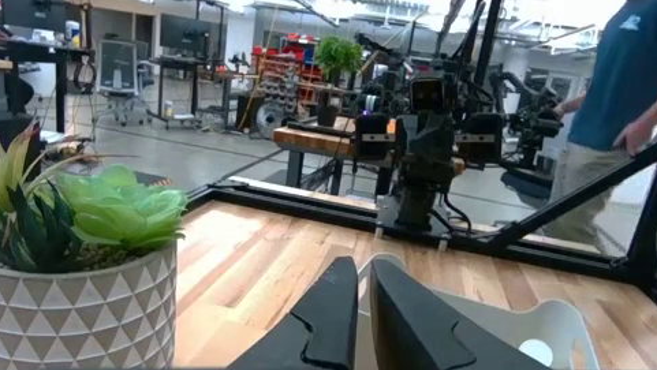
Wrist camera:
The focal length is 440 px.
Prompt: How much further from the lens than the table at column 501, row 277 is the point at column 115, row 21 in m? Roughly is fine. Answer in JSON.
Response: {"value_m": 3.9}

Prompt: How far is the table at column 501, row 277 located from the point at column 8, row 52 in m? Roughly is fine. Answer in JSON.
Response: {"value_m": 3.6}

Prompt: Compute the norm of the vector from the point at column 205, row 335 to the point at column 627, row 336. Report lengths in m. Roughly is fine. Answer in JSON.
Response: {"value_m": 0.5}

Prompt: Judge whether the point at column 205, row 335 lies more than 0.2m away from the camera. Answer in JSON.
Response: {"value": true}

Prompt: Need depth of the point at column 171, row 94 from the camera. Report lengths in m. Roughly is fine. Answer in JSON.
Response: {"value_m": 4.7}

Prompt: Estimate the distance between the camera and the point at column 435, row 217. Report lengths in m. Roughly is fine. Answer in JSON.
Response: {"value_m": 0.8}

Prompt: So how far away from us is the point at column 627, row 336 in this picture in m? Roughly is fine. Answer in JSON.
Response: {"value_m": 0.5}

Prompt: Quick sanity check: the point at column 2, row 90 more than 5m out from the camera? Answer in JSON.
Response: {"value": false}

